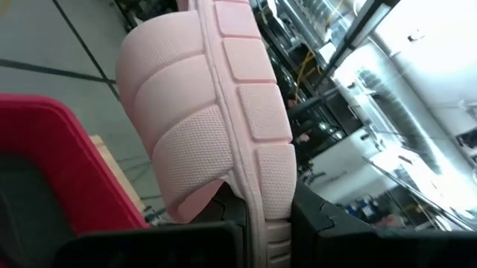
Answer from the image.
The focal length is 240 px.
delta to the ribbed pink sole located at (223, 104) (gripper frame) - Left: 1.6 centimetres / up: 3.6 centimetres / back: 1.1 centimetres.
